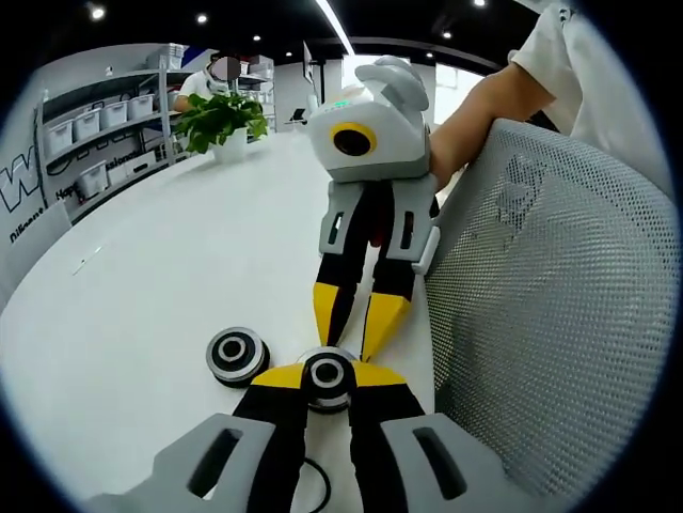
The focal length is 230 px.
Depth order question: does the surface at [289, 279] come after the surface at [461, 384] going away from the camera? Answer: yes
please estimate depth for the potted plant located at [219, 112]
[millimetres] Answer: roughly 571 mm
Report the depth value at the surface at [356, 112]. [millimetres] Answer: roughly 108 mm
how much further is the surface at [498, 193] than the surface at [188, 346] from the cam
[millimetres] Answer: roughly 24 mm
